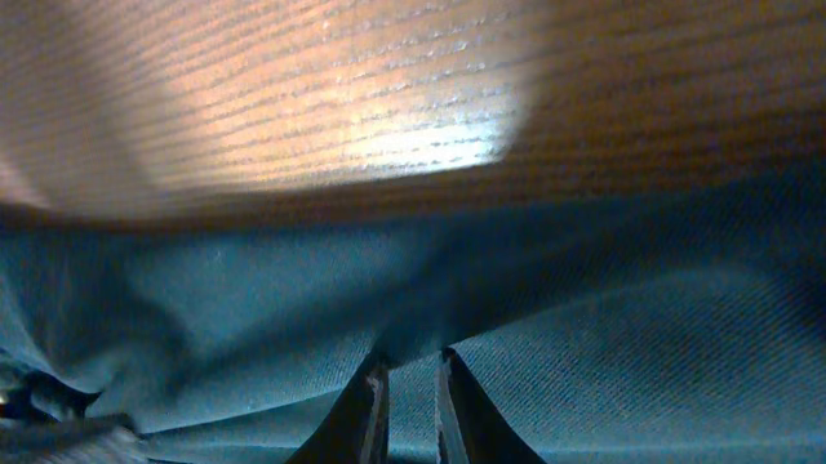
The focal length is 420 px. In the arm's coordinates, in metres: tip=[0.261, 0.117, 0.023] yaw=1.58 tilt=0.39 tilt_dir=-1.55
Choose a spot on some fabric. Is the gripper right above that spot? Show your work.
Fabric: at (626, 313)
Going straight down, the gripper lands at: (435, 335)
Offset right in the image ≈ 0.043 m
Offset up in the image ≈ 0.017 m
Image right, in the arm's axes = (cos(yaw), sin(yaw)) = (cos(1.58), sin(1.58)) = (-0.009, 1.000)
Image up, in the arm's axes = (-sin(yaw), cos(yaw)) = (-1.000, -0.009)
Move = offset right × image right + offset up × image up = 0.043 × (-0.009, 1.000) + 0.017 × (-1.000, -0.009) = (-0.017, 0.043) m
New position = tip + move = (0.261, 0.117) + (-0.017, 0.043) = (0.244, 0.160) m
Length of the move = √((-0.017)² + 0.043²) = 0.046 m
Lined up (within 0.02 m)? 0.046 ≥ 0.02, so no
